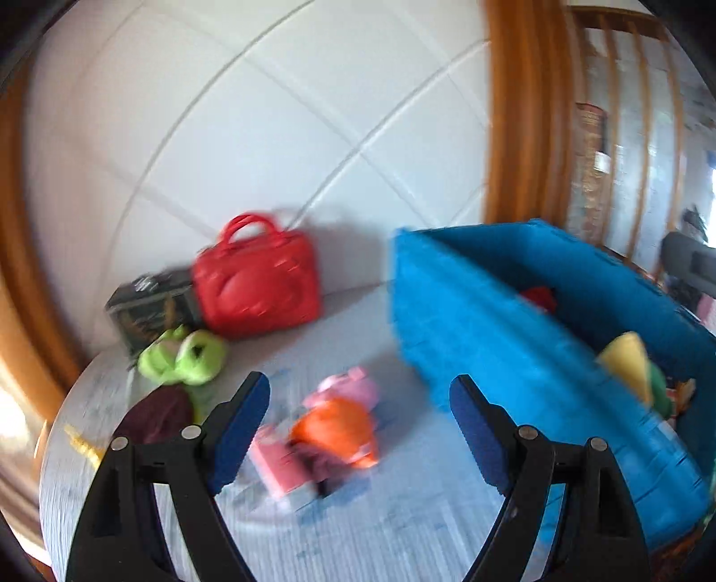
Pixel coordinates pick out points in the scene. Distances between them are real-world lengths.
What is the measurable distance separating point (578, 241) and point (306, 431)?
0.621 meters

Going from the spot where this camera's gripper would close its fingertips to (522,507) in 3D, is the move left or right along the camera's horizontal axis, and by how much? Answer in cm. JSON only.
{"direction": "right", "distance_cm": 4.0}

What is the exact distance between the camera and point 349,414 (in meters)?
0.388

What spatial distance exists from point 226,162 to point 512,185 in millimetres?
838

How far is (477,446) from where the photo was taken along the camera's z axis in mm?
83

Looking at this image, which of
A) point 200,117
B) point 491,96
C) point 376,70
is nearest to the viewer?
point 200,117

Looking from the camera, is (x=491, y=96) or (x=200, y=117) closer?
(x=200, y=117)

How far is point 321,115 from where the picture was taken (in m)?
0.560

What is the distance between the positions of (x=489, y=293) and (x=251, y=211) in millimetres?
576

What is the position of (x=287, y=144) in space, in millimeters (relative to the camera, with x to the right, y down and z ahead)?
(-167, -378, 571)

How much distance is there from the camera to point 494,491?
1.054ft

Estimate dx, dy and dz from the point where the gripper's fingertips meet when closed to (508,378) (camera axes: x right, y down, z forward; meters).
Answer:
(0.153, 0.043, 0.112)

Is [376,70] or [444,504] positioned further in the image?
[376,70]

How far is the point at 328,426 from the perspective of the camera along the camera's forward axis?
0.368 metres

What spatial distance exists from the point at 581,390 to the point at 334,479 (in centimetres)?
36.1

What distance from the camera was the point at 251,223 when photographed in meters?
0.557

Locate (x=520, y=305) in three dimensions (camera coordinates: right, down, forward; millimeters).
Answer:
(157, 4, 234)

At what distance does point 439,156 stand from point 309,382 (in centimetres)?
71.4

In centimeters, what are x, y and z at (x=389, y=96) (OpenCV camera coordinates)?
(8.5, -54.4, 58.1)

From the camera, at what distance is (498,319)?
9.80 inches

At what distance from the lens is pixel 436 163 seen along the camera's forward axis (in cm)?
73.0

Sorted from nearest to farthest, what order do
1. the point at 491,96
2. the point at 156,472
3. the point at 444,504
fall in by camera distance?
the point at 156,472 < the point at 444,504 < the point at 491,96

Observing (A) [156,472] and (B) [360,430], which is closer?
(A) [156,472]

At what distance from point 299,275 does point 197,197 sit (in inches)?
12.71

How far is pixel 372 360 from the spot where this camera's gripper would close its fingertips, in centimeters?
47.2

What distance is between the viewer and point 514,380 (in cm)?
23.4

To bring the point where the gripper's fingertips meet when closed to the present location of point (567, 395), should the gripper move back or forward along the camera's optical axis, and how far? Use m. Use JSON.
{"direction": "forward", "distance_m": 0.041}
